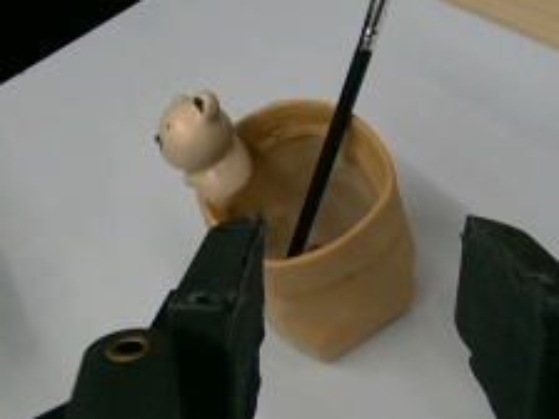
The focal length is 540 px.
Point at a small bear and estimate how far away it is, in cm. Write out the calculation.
Pixel: (200, 148)
Endpoints: (174, 101), (231, 195)
Size in the image = sqrt((231 - 174)^2 + (195 - 101)^2) = 110 px
Physical size: about 3.7 cm
Depth = focal length * physical size / size in the image = 540 * 3.7 / 110 = 18.2 cm
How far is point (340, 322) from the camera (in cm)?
19.9
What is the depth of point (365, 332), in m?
0.216
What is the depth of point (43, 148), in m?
0.373
